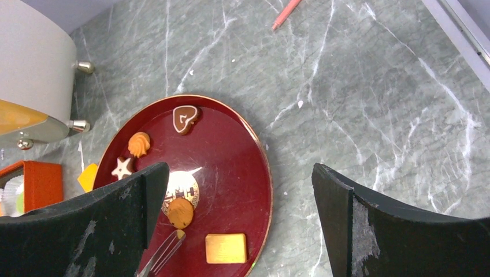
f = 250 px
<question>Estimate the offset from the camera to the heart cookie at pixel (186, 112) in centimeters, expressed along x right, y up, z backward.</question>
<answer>-9.9, 3.8, -39.1</answer>
